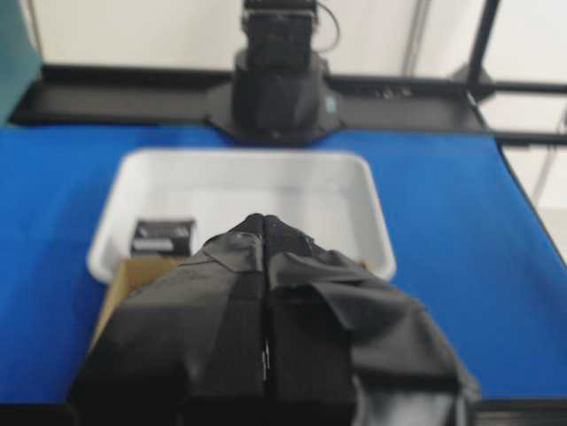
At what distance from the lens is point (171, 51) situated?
1.574 metres

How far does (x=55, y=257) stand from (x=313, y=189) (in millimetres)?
307

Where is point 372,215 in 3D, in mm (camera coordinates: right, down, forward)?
(108, 6, 616)

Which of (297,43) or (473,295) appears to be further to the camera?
(297,43)

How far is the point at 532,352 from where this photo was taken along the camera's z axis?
1.686ft

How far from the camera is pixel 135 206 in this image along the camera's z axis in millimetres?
651

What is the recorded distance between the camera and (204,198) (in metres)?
0.677

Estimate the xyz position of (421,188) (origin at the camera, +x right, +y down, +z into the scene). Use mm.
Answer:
(186, -26, 710)

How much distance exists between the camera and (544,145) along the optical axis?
0.825 metres

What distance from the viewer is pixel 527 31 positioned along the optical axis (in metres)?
1.537

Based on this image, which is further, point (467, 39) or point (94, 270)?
point (467, 39)

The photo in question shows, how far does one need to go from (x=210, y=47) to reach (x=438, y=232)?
109.9cm

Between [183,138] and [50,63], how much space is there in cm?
30.4

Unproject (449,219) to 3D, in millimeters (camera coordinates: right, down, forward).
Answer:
(207, 12, 664)

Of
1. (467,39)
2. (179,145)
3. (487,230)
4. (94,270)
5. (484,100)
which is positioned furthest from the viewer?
(467,39)

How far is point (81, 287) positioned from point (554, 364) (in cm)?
45.0

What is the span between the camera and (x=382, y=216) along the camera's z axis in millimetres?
608

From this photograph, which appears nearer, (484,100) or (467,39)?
(484,100)

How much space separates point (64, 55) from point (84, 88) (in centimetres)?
79.7

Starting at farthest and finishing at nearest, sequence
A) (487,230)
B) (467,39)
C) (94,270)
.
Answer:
1. (467,39)
2. (487,230)
3. (94,270)

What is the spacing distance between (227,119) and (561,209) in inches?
62.48

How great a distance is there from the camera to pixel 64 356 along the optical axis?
19.37 inches

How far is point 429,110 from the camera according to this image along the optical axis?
0.876 metres
